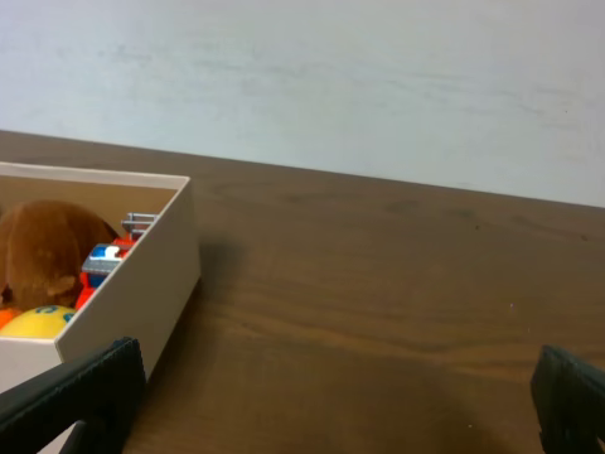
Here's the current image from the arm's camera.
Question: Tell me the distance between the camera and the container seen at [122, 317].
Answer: 9.3 inches.

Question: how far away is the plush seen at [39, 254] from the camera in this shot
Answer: 11.0 inches.

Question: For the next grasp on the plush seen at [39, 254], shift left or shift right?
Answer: Left.

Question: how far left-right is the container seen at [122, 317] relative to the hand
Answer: Left by 4.8 inches.

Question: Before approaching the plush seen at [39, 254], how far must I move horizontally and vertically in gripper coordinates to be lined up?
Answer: Left by 8.0 inches, down by 2.5 inches.

